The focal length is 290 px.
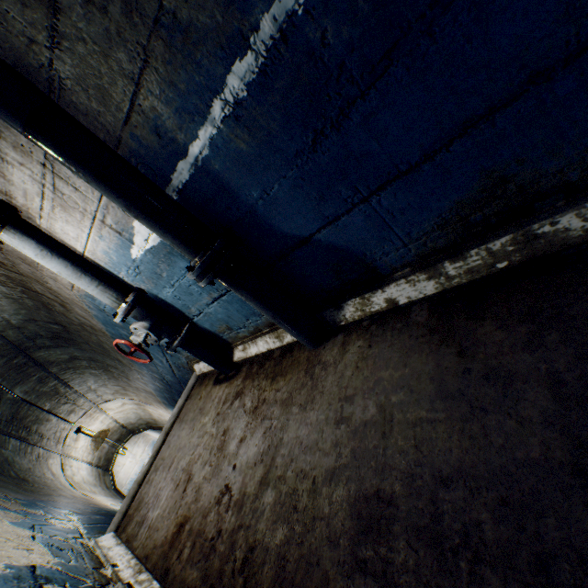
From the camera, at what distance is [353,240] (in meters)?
1.48

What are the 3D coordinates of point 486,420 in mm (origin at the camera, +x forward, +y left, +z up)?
(984, -644, -423)

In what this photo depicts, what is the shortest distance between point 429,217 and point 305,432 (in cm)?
124

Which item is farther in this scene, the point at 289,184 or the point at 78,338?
the point at 78,338

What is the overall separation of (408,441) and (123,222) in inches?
79.6

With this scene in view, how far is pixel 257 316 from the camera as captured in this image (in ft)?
7.54

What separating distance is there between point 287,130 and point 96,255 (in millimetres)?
1956

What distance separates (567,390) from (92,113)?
2151 millimetres

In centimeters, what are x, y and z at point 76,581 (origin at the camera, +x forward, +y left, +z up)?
(158, 117, -154)

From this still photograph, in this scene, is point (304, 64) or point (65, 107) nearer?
point (304, 64)

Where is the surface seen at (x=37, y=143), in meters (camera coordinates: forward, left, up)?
(1.36, 1.19, 0.69)

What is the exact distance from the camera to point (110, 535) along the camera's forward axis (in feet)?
8.19

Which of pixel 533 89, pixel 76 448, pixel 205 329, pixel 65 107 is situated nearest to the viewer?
pixel 533 89

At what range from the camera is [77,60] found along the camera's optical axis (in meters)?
1.21

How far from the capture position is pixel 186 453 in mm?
2520

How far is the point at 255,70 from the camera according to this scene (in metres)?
1.05

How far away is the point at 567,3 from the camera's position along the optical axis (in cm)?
74

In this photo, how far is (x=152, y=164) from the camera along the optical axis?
1.50m

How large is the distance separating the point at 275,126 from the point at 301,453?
1.54m

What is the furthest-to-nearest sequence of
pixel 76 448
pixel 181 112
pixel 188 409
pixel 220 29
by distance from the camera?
pixel 76 448
pixel 188 409
pixel 181 112
pixel 220 29

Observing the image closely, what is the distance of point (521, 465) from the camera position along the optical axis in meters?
0.85

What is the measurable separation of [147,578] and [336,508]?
1.44 m

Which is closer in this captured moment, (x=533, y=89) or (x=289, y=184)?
(x=533, y=89)
